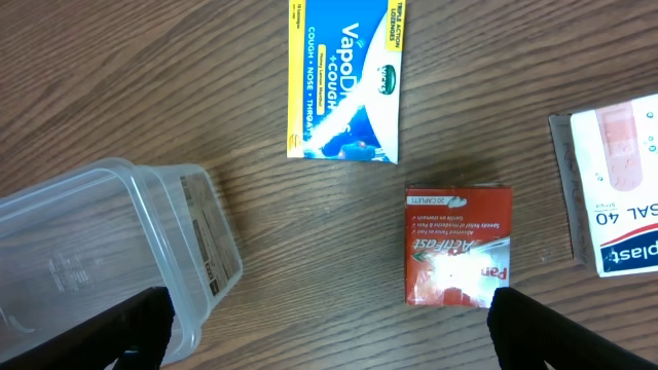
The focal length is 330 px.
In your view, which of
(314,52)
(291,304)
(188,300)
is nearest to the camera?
(188,300)

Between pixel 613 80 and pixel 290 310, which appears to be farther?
pixel 290 310

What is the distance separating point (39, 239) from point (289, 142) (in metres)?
0.299

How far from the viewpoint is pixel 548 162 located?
241 mm

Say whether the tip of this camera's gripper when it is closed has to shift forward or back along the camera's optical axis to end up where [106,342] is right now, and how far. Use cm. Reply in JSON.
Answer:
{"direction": "back", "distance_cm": 2.5}

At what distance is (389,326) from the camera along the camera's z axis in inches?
11.13

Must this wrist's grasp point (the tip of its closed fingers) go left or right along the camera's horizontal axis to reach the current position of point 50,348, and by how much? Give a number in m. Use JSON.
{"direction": "left", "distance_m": 0.050}

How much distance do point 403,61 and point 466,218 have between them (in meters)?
0.124

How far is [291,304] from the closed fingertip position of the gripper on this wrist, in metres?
0.218

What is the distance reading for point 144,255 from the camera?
0.320m

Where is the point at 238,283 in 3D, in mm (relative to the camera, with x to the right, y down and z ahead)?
(-80, 91, 305)

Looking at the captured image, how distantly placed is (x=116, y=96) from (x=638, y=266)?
0.419 m

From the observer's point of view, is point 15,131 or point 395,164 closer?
point 395,164

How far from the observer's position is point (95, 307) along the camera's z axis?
34.1 cm

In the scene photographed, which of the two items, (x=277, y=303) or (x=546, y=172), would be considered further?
(x=277, y=303)

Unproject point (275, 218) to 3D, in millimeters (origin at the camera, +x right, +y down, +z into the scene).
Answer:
(-44, 30, 289)

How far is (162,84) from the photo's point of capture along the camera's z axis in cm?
29.1

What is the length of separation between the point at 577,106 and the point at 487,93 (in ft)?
0.199

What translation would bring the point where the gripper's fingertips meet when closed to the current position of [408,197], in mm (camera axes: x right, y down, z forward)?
(58, -25, 139)

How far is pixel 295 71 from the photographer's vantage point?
23.8 cm

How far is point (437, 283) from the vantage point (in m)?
0.236

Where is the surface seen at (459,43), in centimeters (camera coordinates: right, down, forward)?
(9.7, -10.2, 24.1)

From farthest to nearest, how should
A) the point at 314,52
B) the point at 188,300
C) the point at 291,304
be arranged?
the point at 291,304 → the point at 314,52 → the point at 188,300

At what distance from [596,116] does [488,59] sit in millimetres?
78

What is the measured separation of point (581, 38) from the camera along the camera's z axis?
22.6 centimetres

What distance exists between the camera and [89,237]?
0.329 m

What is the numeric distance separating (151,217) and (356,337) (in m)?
0.196
